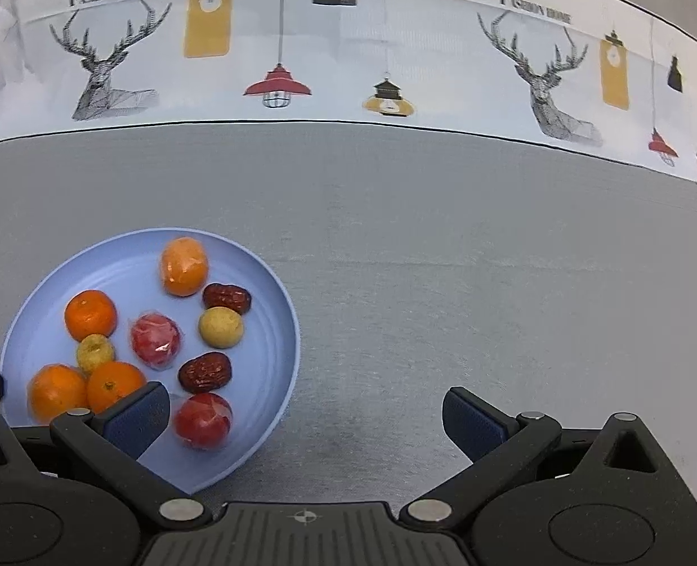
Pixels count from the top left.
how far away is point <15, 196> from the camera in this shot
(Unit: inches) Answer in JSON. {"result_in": 13.1}
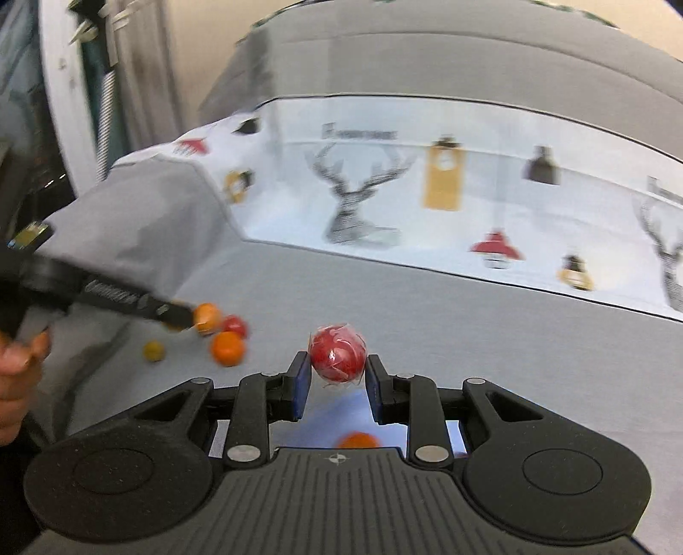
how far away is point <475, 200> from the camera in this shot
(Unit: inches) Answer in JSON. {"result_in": 18.3}
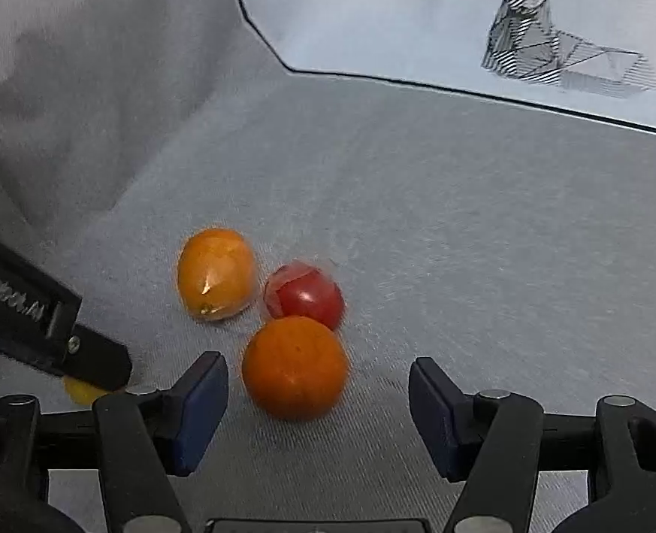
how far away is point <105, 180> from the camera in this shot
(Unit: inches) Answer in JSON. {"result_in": 11.7}
